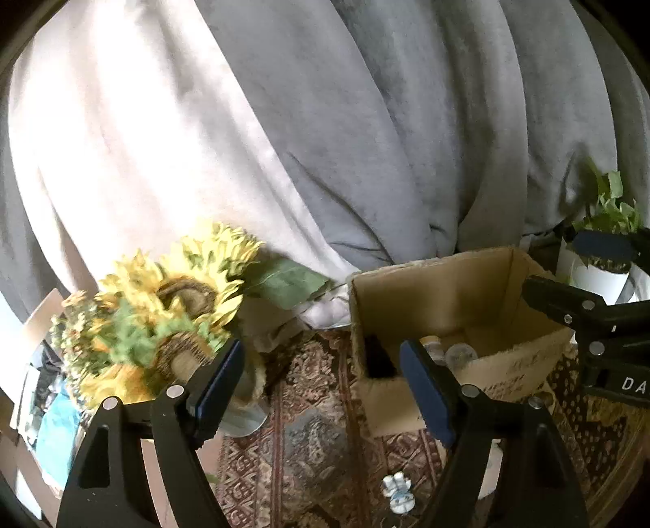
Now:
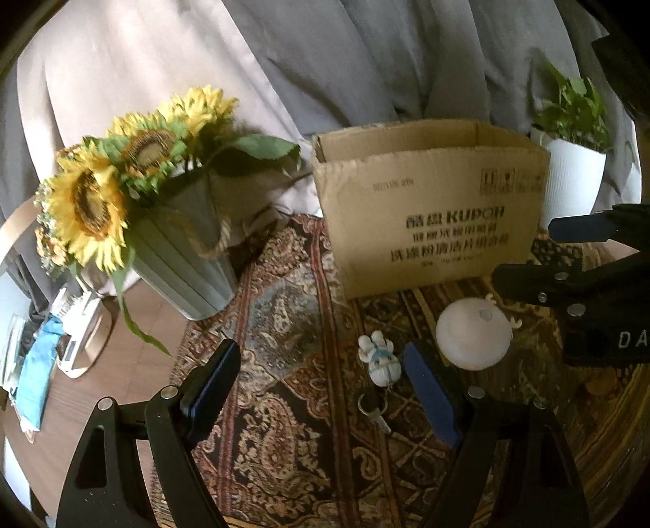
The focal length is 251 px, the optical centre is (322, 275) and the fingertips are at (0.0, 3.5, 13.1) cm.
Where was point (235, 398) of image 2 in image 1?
[280, 513]
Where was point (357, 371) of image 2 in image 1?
[381, 499]
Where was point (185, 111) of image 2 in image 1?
[204, 268]
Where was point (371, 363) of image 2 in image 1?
[392, 500]
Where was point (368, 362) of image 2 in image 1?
[390, 497]
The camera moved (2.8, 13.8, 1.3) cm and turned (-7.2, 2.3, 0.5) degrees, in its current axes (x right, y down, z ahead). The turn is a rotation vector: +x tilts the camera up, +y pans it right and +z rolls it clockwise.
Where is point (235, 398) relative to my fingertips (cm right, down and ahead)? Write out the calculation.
Same point in image 1: (280, 513)
Lens distortion: too large to triangulate
Estimated depth ≈ 20.7 cm
Right of the camera ≈ -8.2 cm
Down from the camera ≈ 11.7 cm
From the fingertips = (right, down, depth) − fingertips = (-8.2, 11.7, 20.7) − (0.0, 3.5, 13.1) = (-8.2, 8.2, 7.6) cm
Would the fingertips close on that exact spot? no
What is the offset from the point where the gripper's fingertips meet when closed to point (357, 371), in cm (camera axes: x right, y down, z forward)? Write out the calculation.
Same point in image 1: (381, 499)
Lens distortion: too large to triangulate
Estimated depth ≈ 20.7 cm
Right of the camera ≈ 3.1 cm
Down from the camera ≈ 8.4 cm
From the fingertips = (right, down, depth) − fingertips = (3.1, 8.4, 20.7) − (0.0, 3.5, 13.1) = (3.1, 4.9, 7.6) cm
Would the fingertips close on that exact spot? no
